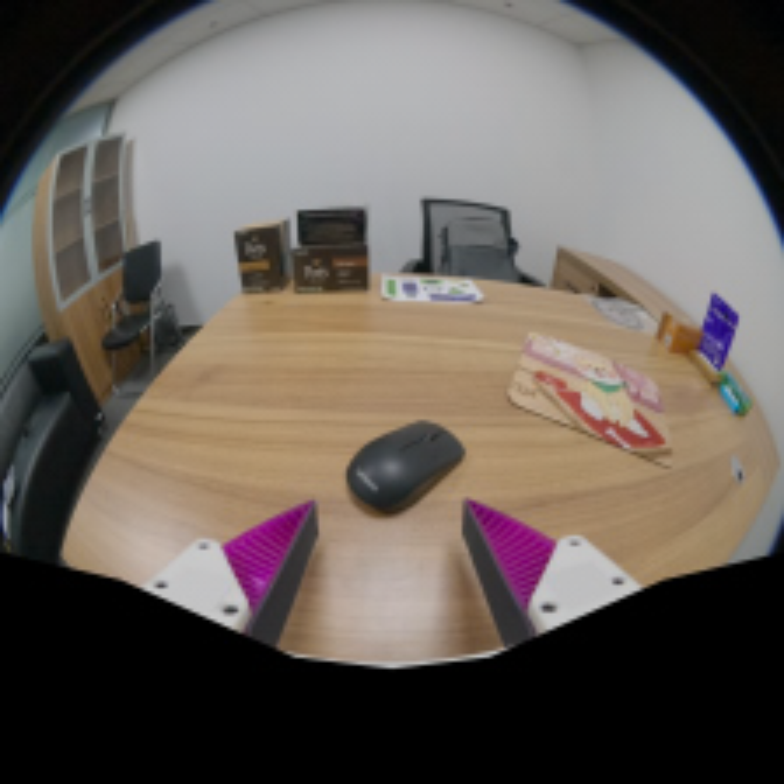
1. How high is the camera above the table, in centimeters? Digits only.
22.1
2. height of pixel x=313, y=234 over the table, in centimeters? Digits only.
11.8
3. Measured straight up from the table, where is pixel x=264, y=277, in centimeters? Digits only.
3.7
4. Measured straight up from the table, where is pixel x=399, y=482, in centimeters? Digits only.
2.5
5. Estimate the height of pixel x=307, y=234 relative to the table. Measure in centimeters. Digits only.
11.9
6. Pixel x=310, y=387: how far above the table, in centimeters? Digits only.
0.0
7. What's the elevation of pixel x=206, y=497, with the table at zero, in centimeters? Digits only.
0.0
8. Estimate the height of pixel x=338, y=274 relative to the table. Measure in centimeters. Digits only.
3.8
